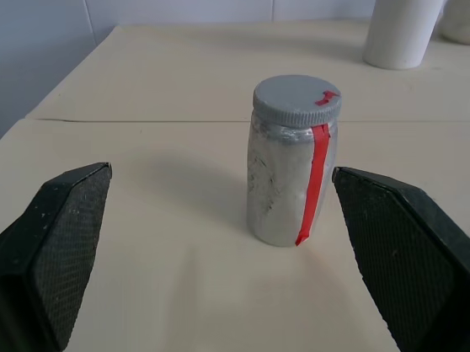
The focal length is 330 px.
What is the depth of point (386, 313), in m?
0.07
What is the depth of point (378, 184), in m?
0.08
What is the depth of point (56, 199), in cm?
7.1
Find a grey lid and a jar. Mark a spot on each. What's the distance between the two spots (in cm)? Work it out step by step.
Grey lid: at (285, 99), depth ~ 18.2 cm
Jar: at (293, 133), depth ~ 17.8 cm
Difference in the image plane ~ 1.9 cm
Depth difference = 18.2 - 17.8 = 0.4 cm
Distance = sqrt(difference in the image plane**2 + depth difference**2) = sqrt(1.9**2 + 0.4**2) = 1.9 cm
